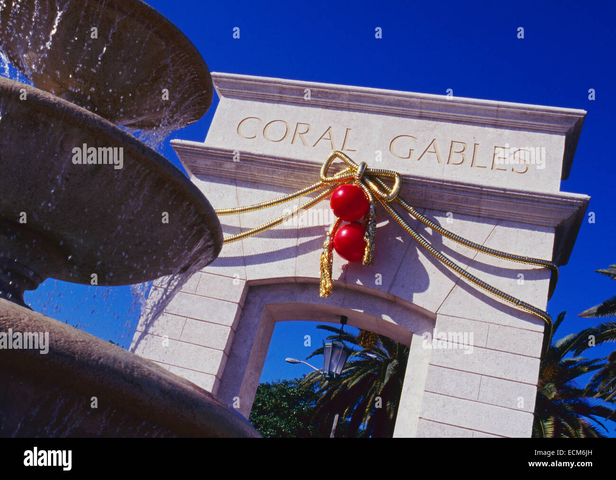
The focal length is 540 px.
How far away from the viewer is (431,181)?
25.6 ft

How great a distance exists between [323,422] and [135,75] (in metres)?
18.7

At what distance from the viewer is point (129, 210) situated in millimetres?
3219

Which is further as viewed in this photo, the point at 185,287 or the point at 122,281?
the point at 185,287

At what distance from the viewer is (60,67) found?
13.4ft

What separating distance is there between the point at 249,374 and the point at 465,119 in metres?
5.22

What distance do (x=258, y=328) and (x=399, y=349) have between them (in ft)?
35.6

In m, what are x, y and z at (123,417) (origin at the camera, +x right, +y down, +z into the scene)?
(-0.86, 0.83, 2.52)

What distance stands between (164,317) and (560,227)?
19.3ft

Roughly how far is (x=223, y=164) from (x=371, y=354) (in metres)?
12.5

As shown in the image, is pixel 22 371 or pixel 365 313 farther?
pixel 365 313

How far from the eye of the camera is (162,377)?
2.54 meters

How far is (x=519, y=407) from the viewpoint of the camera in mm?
6668

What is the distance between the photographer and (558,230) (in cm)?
790

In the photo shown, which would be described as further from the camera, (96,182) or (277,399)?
(277,399)

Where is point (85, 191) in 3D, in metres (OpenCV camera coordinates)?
(-1.28, -0.28, 3.10)

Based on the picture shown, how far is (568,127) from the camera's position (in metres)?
8.33

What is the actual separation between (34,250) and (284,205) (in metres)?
5.27

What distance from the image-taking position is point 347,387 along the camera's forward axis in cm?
1855

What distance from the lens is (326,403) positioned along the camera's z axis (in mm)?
19172

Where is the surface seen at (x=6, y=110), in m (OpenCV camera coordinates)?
(-1.56, -0.67, 2.80)

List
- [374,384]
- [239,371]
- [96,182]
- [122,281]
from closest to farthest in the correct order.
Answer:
[96,182] < [122,281] < [239,371] < [374,384]
